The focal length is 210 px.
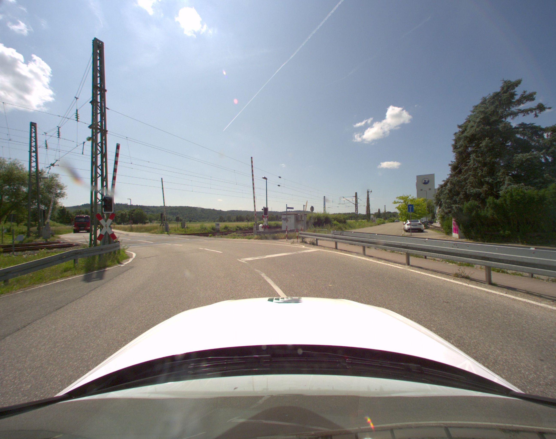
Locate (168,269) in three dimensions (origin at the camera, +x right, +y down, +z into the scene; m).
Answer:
(-3.77, 1.68, 6.93)

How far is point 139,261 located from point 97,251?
1427mm

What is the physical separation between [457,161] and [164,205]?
32624 millimetres

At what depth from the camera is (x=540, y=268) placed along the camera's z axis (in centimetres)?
381

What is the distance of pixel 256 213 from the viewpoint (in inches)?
778

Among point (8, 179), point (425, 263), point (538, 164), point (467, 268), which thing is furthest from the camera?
point (8, 179)

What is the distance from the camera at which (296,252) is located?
965 cm

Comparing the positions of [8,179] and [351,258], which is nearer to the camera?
[351,258]

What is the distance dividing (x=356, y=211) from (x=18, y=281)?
57468 mm

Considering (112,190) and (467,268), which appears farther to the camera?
(112,190)

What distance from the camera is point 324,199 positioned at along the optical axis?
7671cm

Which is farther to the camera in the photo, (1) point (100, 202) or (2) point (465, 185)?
(2) point (465, 185)

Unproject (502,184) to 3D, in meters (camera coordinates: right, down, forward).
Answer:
(12.85, -1.95, 12.12)

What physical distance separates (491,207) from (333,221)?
18532mm

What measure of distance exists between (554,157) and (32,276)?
24.5 metres

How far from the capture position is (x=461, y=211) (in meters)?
12.9

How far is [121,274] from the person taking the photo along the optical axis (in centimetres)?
638

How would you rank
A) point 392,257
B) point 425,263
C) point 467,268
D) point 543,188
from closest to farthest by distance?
point 467,268
point 425,263
point 392,257
point 543,188

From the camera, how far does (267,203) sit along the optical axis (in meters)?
19.8

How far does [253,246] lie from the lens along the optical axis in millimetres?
12541

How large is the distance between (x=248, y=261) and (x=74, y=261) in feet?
21.1

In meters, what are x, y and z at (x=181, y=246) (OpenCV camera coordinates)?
(-6.66, 1.85, 13.78)

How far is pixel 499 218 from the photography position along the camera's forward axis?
449 inches
